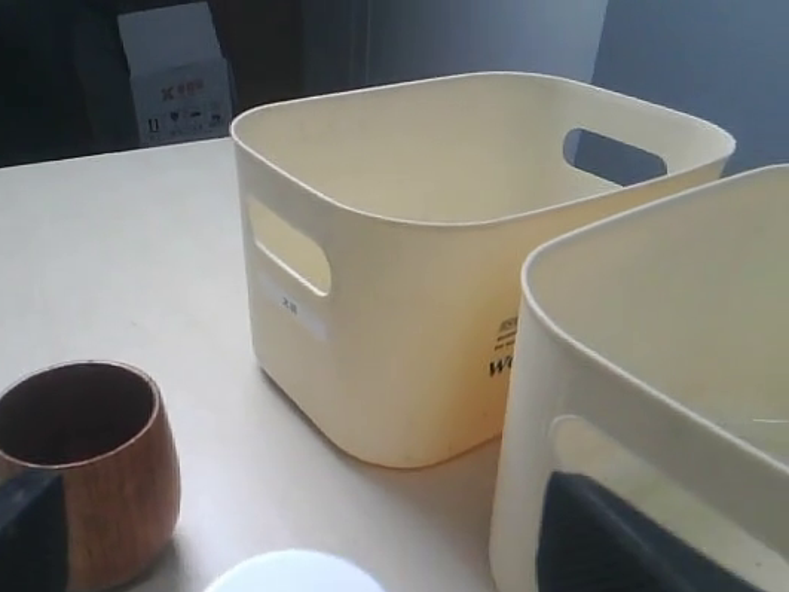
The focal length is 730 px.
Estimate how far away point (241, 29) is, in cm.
164.5
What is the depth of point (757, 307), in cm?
38.8
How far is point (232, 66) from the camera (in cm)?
165.1
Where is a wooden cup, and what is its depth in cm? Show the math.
Location: (86, 423)
Endpoints: (56, 367), (111, 586)
Apparent size = √((111 - 56)² + (586 - 367)²) = 226 px
Real size ≈ 9.3 cm
Distance from the camera = focal length · real size / apparent size = 730 · 9.3 / 226 = 30.0 cm
